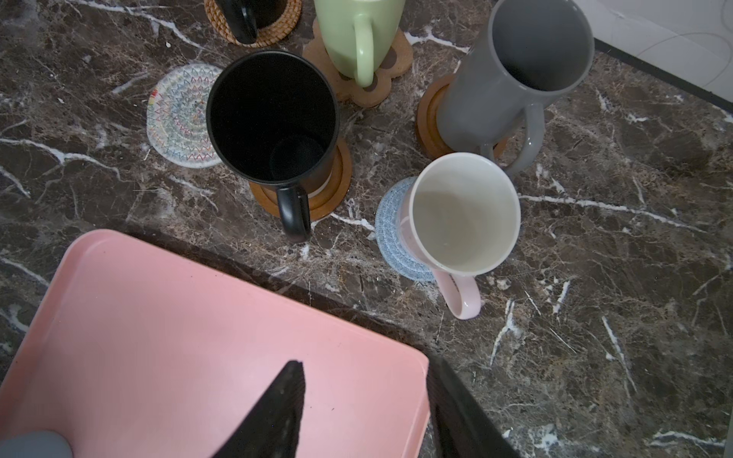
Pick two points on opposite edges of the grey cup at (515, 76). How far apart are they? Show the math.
True size ≈ 7.2 cm
Endpoints: (470, 50), (555, 100)
Apparent size = √((555 − 470)² + (100 − 50)²) = 99 px
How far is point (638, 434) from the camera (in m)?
0.285
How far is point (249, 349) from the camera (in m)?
0.257
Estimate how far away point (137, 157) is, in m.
0.269
